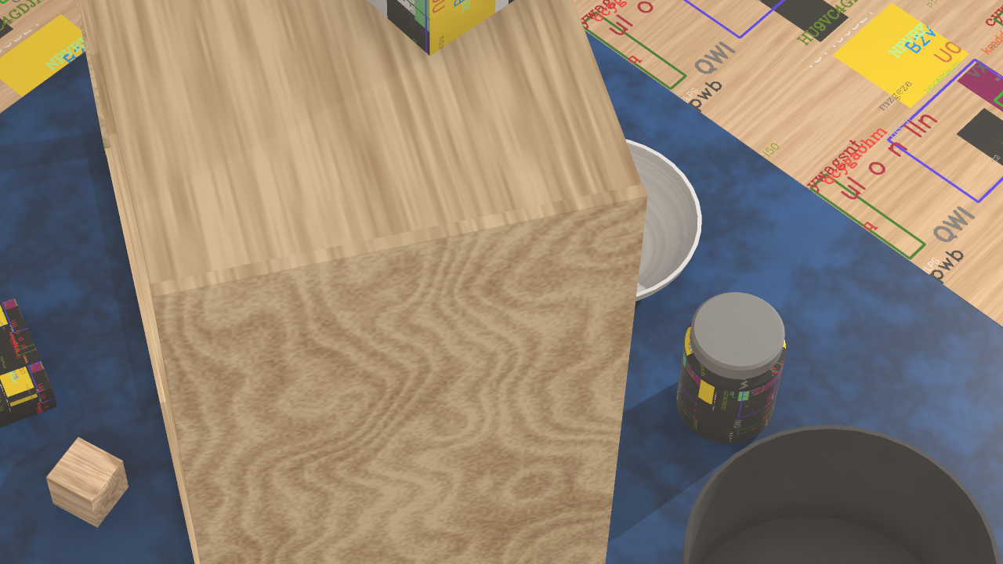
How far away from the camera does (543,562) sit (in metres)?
1.432

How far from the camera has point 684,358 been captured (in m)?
1.631

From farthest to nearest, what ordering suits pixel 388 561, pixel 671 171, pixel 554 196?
1. pixel 671 171
2. pixel 388 561
3. pixel 554 196

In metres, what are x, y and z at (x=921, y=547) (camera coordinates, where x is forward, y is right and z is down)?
(1.607, 0.284, 0.180)

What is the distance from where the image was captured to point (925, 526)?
158.6 centimetres

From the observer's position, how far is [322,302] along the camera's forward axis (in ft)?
3.765

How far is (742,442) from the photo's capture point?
5.495 feet

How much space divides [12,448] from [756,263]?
55.7cm

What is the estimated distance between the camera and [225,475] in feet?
4.113

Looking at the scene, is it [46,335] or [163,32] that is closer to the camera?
[163,32]

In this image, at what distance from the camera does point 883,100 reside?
2778mm

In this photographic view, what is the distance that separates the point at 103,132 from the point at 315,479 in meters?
0.587

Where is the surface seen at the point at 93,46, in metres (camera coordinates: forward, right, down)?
(1.527, -0.262, -0.151)

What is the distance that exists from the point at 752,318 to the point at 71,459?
0.473 m

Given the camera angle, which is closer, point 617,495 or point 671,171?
point 617,495

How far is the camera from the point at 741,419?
5.386 ft

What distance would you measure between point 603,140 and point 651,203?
616mm
